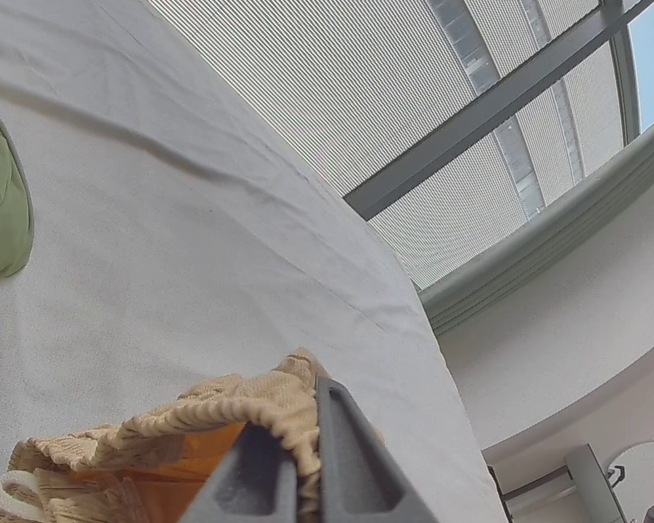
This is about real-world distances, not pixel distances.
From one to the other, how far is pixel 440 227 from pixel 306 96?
0.945 metres

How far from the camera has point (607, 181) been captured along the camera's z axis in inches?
61.77

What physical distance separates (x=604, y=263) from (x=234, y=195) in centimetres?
216.9

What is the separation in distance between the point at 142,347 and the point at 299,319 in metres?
0.302

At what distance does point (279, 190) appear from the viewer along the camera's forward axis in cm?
82.2

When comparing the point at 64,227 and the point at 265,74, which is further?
the point at 265,74

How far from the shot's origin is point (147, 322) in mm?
307

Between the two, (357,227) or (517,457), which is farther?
(517,457)

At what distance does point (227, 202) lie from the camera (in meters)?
0.565

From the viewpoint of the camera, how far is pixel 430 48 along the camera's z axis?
1.163 meters

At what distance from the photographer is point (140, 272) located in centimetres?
33.1

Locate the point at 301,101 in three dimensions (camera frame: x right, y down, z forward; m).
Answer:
(-0.094, -0.618, 1.222)

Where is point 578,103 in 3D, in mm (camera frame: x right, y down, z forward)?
(1281, -731, 1367)

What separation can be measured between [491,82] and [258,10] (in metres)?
1.059

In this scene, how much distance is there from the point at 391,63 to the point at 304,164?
1.767 ft

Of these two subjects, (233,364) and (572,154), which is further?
(572,154)

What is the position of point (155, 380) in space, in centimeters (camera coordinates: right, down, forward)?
(-15.3, 11.3, 28.4)

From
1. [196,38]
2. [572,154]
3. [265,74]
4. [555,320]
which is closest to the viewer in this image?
[196,38]

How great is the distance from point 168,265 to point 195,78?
2.085ft

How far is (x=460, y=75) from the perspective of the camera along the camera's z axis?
127.3 centimetres

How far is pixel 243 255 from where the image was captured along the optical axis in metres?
0.523

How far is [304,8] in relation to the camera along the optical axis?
968 mm

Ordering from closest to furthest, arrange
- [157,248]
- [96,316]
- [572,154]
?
[96,316] < [157,248] < [572,154]
